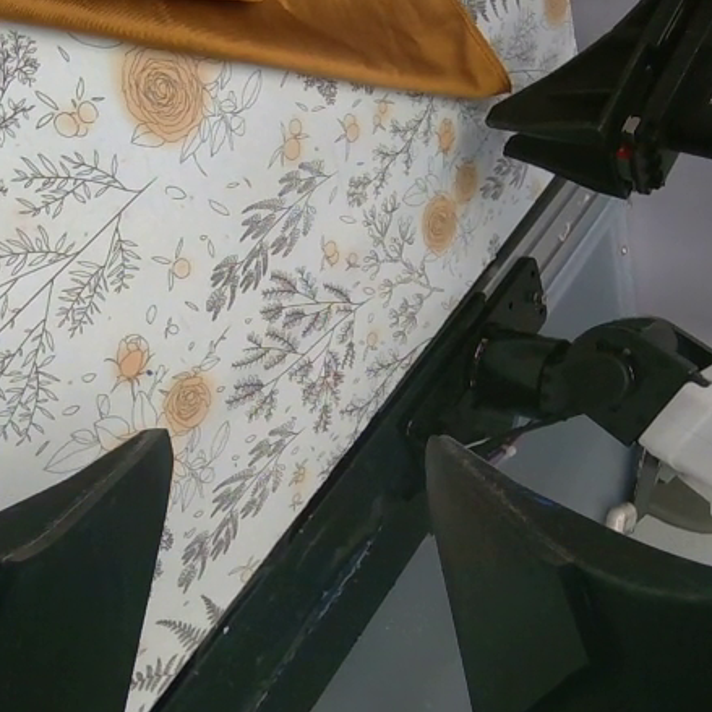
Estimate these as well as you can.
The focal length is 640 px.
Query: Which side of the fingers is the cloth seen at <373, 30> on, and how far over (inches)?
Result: right by 1.5 in
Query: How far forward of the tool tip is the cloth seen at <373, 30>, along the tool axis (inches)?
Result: 11.2 in
